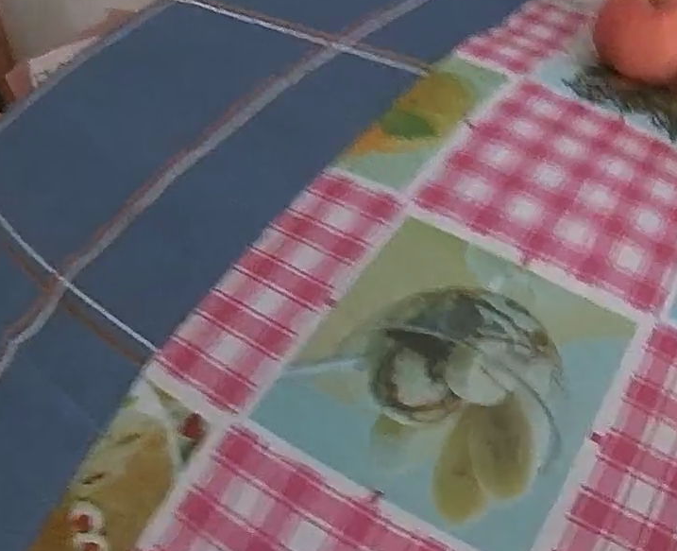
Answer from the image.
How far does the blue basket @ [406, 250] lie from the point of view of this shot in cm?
There isn't a blue basket in this view.
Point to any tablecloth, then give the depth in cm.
[590, 201], 25.7 cm
